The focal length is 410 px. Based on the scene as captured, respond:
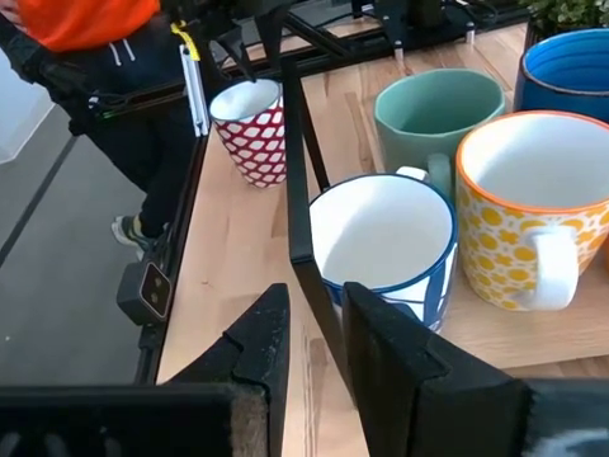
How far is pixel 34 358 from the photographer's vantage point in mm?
1512

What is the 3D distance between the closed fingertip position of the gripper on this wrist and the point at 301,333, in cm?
25.9

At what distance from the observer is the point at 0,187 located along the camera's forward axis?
258.1cm

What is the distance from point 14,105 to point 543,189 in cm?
357.6

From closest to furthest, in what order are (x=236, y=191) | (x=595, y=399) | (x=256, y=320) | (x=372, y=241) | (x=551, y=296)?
(x=595, y=399) → (x=256, y=320) → (x=551, y=296) → (x=372, y=241) → (x=236, y=191)

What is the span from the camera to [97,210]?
211.7 centimetres

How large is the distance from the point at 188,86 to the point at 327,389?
1.670 feet

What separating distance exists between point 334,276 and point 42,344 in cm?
175.2

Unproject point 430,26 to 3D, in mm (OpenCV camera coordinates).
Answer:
(197, -317, 655)

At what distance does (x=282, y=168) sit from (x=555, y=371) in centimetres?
33.1

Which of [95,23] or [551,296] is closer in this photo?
[551,296]

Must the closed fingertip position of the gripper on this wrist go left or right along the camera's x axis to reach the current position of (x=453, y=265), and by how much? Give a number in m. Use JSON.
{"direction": "right", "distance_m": 0.071}

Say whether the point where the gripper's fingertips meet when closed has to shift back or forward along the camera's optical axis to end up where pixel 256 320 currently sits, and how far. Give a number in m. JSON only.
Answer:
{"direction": "back", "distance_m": 0.030}

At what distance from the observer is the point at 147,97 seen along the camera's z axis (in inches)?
29.29

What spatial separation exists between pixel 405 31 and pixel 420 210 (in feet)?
1.78

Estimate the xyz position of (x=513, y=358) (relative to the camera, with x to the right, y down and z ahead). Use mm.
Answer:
(132, 83, 268)

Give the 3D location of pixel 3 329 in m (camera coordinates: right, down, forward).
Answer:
(-1.288, 0.431, 1.662)

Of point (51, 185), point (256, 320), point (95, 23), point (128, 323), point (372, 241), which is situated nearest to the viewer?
point (256, 320)

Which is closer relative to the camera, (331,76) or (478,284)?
(478,284)

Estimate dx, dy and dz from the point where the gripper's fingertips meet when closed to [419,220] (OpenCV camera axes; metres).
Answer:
(0.059, -0.023, 0.120)

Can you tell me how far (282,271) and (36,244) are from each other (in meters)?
2.12

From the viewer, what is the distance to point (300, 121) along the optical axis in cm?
25.2

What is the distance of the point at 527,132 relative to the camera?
0.822ft

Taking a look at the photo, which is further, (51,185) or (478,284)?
(51,185)

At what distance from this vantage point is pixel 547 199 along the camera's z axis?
252 mm

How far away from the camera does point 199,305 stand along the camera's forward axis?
0.40m

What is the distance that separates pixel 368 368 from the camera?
0.273 ft
